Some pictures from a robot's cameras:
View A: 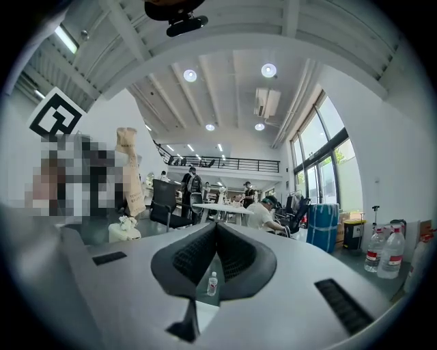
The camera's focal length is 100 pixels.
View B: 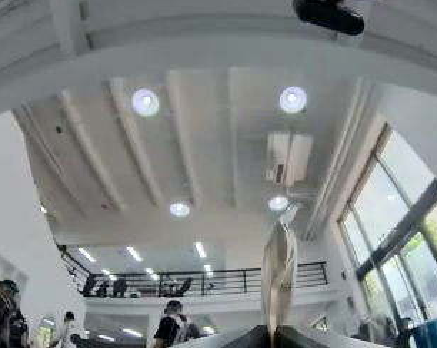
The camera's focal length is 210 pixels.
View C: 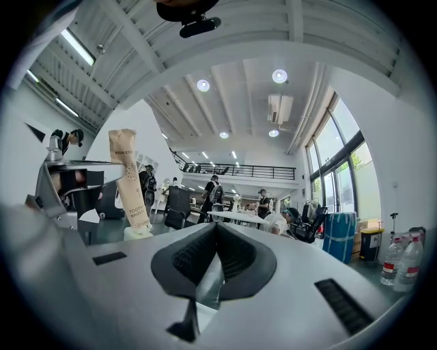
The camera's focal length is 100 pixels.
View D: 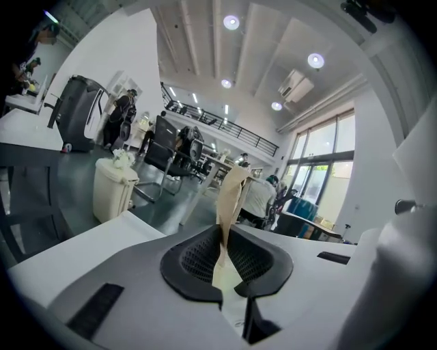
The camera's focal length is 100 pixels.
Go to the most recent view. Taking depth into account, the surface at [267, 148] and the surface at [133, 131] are 6.37 meters apart.
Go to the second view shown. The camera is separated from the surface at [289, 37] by 1.22 meters.
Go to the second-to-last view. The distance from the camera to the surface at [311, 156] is 4.08 meters.
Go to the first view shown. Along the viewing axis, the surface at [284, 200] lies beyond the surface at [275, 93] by 1.45 meters.
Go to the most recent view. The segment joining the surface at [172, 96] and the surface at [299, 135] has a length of 7.88 meters.
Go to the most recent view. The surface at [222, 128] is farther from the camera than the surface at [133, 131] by 2.91 meters.
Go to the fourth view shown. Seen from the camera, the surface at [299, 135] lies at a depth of 4.58 meters.
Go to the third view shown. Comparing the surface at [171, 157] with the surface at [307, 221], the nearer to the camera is the surface at [307, 221].
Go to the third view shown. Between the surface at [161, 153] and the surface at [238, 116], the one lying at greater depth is the surface at [238, 116].
